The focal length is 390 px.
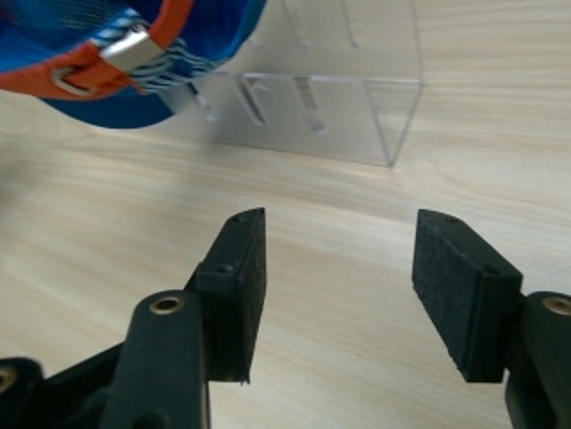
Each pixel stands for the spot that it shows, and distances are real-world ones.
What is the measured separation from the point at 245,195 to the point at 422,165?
10.9 cm

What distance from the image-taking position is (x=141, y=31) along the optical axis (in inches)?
6.07

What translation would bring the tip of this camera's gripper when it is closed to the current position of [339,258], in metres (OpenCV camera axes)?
(0.013, 0.014, 0.090)

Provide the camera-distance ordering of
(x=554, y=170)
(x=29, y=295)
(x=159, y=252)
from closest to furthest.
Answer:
(x=554, y=170), (x=159, y=252), (x=29, y=295)

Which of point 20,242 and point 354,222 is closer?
point 354,222

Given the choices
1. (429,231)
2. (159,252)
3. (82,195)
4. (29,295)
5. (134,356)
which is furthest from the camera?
(82,195)

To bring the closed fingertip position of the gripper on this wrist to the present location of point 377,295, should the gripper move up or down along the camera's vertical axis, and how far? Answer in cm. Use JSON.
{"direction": "down", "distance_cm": 3.1}

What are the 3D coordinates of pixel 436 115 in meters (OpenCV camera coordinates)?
(0.086, -0.057, 0.216)

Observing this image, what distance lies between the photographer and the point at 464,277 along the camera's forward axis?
0.075 meters

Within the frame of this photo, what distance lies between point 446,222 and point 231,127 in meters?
0.183

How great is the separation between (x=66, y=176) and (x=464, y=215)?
319 millimetres

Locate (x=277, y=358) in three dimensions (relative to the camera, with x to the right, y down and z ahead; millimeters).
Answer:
(-4, 71, 191)

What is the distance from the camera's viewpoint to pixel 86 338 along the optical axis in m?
0.246

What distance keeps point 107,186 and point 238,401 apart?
0.202m

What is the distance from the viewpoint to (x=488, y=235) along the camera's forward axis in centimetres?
17.6

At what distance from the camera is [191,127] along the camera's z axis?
0.906 ft

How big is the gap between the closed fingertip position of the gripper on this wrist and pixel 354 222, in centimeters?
9.9

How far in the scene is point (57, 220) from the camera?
1.040 feet

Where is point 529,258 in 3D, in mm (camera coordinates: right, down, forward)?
(108, 19, 164)

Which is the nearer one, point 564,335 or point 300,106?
point 564,335

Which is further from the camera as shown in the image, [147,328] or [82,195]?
[82,195]

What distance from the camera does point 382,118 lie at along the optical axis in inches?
8.97

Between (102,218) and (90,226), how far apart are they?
0.012m

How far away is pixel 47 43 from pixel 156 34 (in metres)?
0.056

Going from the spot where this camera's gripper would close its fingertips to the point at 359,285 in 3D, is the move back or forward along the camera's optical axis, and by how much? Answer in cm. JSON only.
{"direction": "forward", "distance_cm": 7.9}

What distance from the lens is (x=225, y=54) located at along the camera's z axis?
193 millimetres

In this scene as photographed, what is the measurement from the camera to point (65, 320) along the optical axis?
261mm
